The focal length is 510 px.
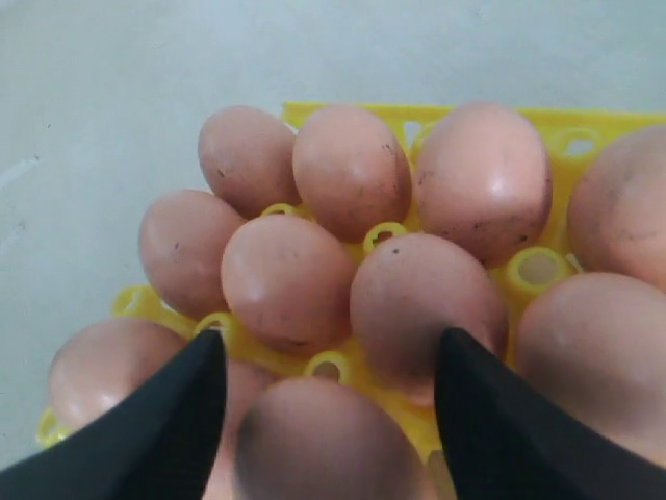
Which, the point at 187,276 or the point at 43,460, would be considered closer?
the point at 43,460

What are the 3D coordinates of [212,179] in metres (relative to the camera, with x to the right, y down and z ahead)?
(-0.049, -0.021, 0.213)

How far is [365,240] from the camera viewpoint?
0.583 ft

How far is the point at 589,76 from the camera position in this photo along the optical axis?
24.4 cm

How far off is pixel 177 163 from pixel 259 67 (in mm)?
91

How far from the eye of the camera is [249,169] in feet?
0.67

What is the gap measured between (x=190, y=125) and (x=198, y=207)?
0.601ft

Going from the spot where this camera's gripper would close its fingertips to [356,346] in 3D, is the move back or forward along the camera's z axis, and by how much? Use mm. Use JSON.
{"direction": "forward", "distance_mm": 40}

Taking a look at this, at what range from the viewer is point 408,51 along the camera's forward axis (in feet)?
1.01

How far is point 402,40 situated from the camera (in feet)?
1.04

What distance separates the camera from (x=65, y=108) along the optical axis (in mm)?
443

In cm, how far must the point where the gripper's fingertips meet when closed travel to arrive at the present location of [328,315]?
3.8

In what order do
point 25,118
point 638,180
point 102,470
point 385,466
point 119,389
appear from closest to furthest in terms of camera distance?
1. point 102,470
2. point 385,466
3. point 638,180
4. point 119,389
5. point 25,118

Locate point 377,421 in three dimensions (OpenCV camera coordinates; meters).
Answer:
(0.010, 0.042, 0.112)

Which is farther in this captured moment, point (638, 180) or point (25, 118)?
point (25, 118)

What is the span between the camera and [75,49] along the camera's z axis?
51.0 cm

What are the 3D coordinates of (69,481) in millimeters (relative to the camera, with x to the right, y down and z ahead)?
(-32, 31, 63)

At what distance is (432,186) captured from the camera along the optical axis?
16.1 centimetres

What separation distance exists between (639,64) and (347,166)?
157 mm

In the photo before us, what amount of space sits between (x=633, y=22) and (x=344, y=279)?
0.21 meters

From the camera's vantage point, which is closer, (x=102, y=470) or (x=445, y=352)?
(x=102, y=470)

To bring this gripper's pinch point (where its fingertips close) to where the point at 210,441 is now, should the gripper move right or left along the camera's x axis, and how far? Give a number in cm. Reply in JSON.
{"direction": "left", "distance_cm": 2.4}

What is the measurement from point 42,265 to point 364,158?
248 mm

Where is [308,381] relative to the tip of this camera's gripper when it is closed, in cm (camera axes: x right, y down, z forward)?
(-0.5, 0.4, 0.1)

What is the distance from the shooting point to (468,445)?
0.09 meters

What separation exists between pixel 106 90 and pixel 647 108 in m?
0.39

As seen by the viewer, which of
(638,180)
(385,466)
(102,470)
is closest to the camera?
(102,470)
